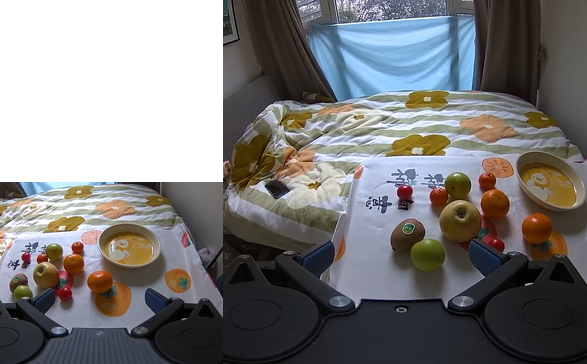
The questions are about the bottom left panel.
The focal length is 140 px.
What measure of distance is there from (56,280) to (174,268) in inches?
13.49

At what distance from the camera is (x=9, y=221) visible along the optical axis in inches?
35.40

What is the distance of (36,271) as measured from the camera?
32.2cm

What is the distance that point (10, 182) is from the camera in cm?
110.2

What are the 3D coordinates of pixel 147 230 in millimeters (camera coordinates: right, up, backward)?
(127, 144, -460)

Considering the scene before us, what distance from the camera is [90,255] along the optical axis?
1.416 feet

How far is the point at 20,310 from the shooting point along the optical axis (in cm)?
7.3

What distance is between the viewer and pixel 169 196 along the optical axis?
119.6 centimetres

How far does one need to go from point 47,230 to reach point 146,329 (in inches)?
36.35

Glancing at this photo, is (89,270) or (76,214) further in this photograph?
(76,214)

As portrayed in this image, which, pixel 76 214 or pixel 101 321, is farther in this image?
pixel 76 214

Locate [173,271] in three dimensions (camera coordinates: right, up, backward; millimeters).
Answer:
(190, 2, -398)

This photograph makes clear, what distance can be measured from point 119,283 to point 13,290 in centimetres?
29.8

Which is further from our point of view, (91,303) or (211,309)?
(91,303)

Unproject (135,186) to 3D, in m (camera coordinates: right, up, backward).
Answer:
(0.263, 0.844, -1.204)

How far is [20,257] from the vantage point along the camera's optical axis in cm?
42.3

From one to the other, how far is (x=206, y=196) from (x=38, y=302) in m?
1.092

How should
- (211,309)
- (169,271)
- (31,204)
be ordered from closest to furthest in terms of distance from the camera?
(211,309)
(169,271)
(31,204)

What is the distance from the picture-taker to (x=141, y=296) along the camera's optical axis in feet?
1.149

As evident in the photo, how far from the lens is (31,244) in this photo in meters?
0.466

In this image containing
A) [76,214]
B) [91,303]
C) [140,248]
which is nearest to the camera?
[91,303]

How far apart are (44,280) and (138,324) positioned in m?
0.251

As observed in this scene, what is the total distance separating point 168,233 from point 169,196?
101.0 cm
